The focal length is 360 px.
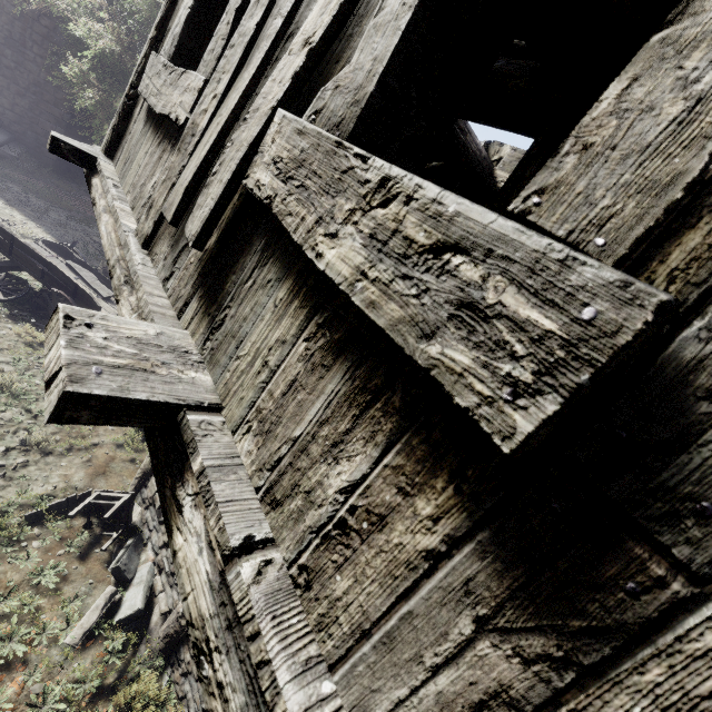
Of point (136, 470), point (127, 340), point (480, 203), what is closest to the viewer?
point (127, 340)

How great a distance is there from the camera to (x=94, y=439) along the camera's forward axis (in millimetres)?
6848

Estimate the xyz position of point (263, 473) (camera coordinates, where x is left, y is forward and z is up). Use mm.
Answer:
(280, 1071, -353)

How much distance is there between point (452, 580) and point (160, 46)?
4090 mm

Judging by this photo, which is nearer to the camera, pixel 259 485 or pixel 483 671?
pixel 483 671

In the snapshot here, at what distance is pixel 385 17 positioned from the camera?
112 cm

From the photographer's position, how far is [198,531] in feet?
3.31

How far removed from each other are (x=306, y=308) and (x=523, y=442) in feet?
2.46

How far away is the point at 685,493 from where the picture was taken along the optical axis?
1.62 ft

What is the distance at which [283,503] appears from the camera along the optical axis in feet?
3.25

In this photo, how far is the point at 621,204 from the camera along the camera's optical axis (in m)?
0.58

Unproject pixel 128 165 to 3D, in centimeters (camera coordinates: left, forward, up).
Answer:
(178, 279, 149)

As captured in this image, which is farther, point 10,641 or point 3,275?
point 3,275

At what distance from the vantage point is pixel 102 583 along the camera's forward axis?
5031mm

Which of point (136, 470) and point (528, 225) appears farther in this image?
point (136, 470)

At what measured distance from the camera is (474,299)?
0.65m

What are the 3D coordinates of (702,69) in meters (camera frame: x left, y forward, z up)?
(-0.54, 0.56, 0.45)

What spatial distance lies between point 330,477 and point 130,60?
60.6 ft

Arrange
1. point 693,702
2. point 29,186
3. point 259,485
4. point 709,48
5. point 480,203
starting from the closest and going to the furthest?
point 693,702 < point 709,48 < point 259,485 < point 480,203 < point 29,186

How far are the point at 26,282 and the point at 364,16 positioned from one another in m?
11.3

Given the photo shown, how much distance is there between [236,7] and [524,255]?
7.65 ft

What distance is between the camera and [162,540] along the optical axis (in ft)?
17.9

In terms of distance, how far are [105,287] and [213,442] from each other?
11.2 m
